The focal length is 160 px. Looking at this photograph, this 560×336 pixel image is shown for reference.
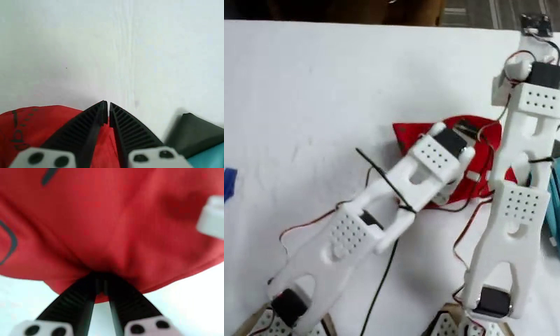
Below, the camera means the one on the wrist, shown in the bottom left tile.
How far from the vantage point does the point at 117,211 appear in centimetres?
10.4

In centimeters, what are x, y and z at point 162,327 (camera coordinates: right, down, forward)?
(2.4, 3.6, 7.7)

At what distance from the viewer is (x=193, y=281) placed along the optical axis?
133 mm

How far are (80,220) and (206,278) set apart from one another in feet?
0.362

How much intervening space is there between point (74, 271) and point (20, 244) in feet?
0.139

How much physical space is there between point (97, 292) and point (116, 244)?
1.55 inches

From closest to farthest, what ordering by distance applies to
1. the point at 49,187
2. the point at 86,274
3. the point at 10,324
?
1. the point at 49,187
2. the point at 86,274
3. the point at 10,324

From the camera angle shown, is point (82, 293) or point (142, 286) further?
point (142, 286)

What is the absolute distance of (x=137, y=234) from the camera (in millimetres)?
114

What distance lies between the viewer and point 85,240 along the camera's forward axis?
0.111 meters

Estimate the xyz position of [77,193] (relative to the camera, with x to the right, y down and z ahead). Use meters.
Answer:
(-0.021, -0.035, 0.096)

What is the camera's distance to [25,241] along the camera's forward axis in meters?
0.110

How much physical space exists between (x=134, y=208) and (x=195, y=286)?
0.281 ft

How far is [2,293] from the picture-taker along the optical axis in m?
0.148

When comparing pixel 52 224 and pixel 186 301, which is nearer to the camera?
pixel 52 224

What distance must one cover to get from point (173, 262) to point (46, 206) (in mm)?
98

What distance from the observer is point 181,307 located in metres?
0.150

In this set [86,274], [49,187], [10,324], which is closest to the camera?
[49,187]

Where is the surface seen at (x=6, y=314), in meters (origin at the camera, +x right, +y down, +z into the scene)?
(-0.111, 0.065, 0.165)

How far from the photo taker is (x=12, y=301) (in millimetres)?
154

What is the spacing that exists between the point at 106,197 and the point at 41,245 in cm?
5.7

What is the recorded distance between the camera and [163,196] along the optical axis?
10.2 cm

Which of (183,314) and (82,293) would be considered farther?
(183,314)
